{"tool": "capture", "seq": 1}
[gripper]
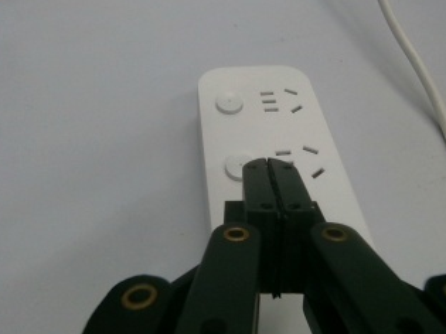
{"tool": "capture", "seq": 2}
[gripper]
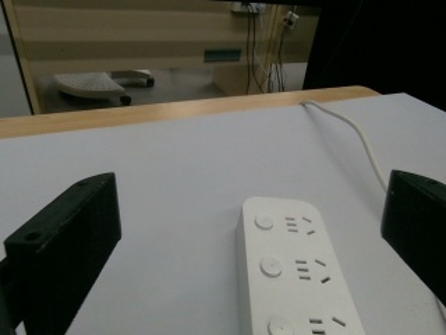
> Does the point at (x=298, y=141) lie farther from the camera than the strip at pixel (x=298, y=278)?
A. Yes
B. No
A. Yes
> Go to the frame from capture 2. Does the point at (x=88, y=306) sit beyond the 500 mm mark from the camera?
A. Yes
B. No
B. No
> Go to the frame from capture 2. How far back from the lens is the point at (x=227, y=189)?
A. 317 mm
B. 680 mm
A. 317 mm
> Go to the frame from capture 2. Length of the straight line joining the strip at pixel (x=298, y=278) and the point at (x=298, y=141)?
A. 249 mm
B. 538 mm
A. 249 mm
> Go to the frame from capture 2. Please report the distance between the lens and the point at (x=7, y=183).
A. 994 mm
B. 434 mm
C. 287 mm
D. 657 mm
C. 287 mm
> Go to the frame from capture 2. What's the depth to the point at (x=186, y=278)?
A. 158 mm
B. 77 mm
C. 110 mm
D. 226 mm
D. 226 mm
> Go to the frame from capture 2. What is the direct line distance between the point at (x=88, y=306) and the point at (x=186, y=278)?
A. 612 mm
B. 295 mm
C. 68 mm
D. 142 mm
C. 68 mm
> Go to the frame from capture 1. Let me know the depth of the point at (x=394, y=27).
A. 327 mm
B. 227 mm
B. 227 mm
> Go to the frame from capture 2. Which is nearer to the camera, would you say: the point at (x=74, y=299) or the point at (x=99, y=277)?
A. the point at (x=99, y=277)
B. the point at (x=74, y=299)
B. the point at (x=74, y=299)
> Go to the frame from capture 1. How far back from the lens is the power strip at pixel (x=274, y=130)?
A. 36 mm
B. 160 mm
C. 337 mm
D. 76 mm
B. 160 mm
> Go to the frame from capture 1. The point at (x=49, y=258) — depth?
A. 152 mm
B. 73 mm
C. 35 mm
A. 152 mm
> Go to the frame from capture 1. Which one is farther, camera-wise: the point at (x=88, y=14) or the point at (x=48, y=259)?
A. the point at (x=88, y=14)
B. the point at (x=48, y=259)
A. the point at (x=88, y=14)
